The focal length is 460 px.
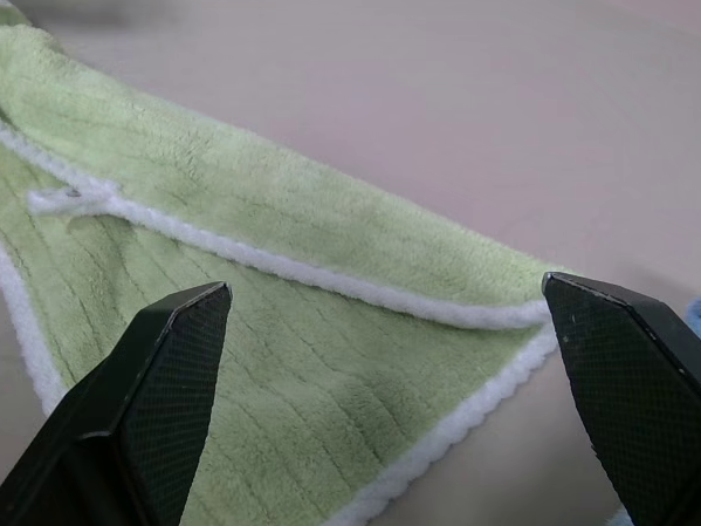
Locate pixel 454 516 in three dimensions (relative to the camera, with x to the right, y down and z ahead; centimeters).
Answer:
(3.0, 7.4, 13.4)

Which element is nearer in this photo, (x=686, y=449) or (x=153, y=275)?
(x=686, y=449)

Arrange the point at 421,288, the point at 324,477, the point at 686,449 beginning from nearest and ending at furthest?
the point at 686,449 → the point at 324,477 → the point at 421,288

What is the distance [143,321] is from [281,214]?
0.486ft

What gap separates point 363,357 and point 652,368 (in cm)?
11.5

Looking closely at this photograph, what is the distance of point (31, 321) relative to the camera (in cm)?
17.5

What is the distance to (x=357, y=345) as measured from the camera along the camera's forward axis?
177mm

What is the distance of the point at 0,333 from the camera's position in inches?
6.84

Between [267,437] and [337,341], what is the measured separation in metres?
0.046

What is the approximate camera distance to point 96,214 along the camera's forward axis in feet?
0.708

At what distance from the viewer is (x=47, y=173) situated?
0.237 meters

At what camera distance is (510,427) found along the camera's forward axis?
0.154 m

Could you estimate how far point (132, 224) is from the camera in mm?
218

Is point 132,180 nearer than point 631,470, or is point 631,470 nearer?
point 631,470

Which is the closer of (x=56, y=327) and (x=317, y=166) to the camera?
(x=56, y=327)

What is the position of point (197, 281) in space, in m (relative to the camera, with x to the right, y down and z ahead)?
(-0.065, 0.008, 0.195)

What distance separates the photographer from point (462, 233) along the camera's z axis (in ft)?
0.681

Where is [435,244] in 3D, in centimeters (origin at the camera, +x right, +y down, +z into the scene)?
(3.8, -0.8, 20.5)

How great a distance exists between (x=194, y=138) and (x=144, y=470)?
0.212m

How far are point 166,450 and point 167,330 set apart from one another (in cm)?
1.8

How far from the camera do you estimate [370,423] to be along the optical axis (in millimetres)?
153

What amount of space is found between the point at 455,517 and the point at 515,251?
0.109 m

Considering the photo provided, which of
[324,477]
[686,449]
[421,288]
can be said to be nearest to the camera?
[686,449]
